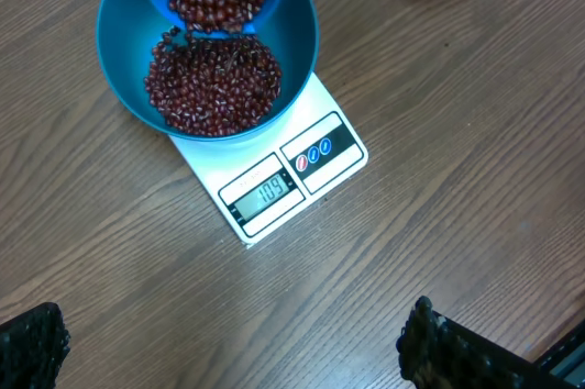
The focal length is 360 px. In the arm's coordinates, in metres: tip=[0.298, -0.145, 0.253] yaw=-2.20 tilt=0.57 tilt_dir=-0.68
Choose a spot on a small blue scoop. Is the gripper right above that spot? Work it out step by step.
Small blue scoop: pixel (169, 14)
Going straight down, the gripper lands at: (230, 261)
Offset right in the image ≈ -0.045 m
Offset up in the image ≈ 0.172 m
Image right, in the arm's axes = (cos(yaw), sin(yaw)) = (cos(-2.20), sin(-2.20)) = (-0.589, -0.808)
Image up, in the arm's axes = (-sin(yaw), cos(yaw)) = (0.808, -0.589)
Move = offset right * image right + offset up * image up = -0.045 * (-0.589, -0.808) + 0.172 * (0.808, -0.589) = (0.165, -0.065) m
Goal = tip + move = (0.298, -0.145) + (0.165, -0.065) = (0.463, -0.210) m
Distance to move = sqrt(0.165^2 + (-0.065)^2) = 0.177 m
Lined up (within 0.02 m)? 0.177 >= 0.02, so no
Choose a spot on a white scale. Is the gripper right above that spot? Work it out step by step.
White scale: pixel (267, 173)
Going straight down, the gripper lands at: (230, 261)
Offset right in the image ≈ 0.034 m
Offset up in the image ≈ 0.086 m
Image right, in the arm's axes = (cos(yaw), sin(yaw)) = (cos(-2.20), sin(-2.20)) = (-0.589, -0.808)
Image up, in the arm's axes = (-sin(yaw), cos(yaw)) = (0.808, -0.589)
Move = offset right * image right + offset up * image up = 0.034 * (-0.589, -0.808) + 0.086 * (0.808, -0.589) = (0.049, -0.078) m
Goal = tip + move = (0.298, -0.145) + (0.049, -0.078) = (0.347, -0.223) m
Distance to move = sqrt(0.049^2 + (-0.078)^2) = 0.092 m
Lined up (within 0.02 m)? 0.092 >= 0.02, so no
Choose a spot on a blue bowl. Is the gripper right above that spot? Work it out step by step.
Blue bowl: pixel (133, 24)
Going straight down, the gripper lands at: (230, 261)
Offset right in the image ≈ -0.087 m
Offset up in the image ≈ 0.203 m
Image right, in the arm's axes = (cos(yaw), sin(yaw)) = (cos(-2.20), sin(-2.20)) = (-0.589, -0.808)
Image up, in the arm's axes = (-sin(yaw), cos(yaw)) = (0.808, -0.589)
Move = offset right * image right + offset up * image up = -0.087 * (-0.589, -0.808) + 0.203 * (0.808, -0.589) = (0.215, -0.049) m
Goal = tip + move = (0.298, -0.145) + (0.215, -0.049) = (0.513, -0.194) m
Distance to move = sqrt(0.215^2 + (-0.049)^2) = 0.221 m
Lined up (within 0.02 m)? 0.221 >= 0.02, so no
